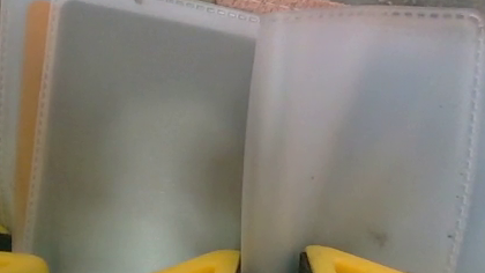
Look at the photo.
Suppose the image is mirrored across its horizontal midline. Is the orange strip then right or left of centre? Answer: left
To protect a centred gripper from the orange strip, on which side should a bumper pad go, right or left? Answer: left
